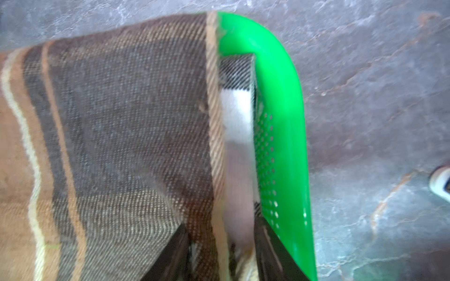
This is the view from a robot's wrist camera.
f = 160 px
[INFO] the basket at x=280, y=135 vertical displacement from end effector boresight, wrist camera: up: 4.4 cm
[INFO] left/right shift for the basket: right: 3.7 cm
[INFO] horizontal and vertical fingertip correction for the cloth at x=132, y=98: left: 5.2 cm / up: 6.7 cm
[INFO] the cloth at x=132, y=98 forward separation from the fingertips along the tool axis: 2.7 cm
[INFO] fingertip plane to the basket: 3.1 cm
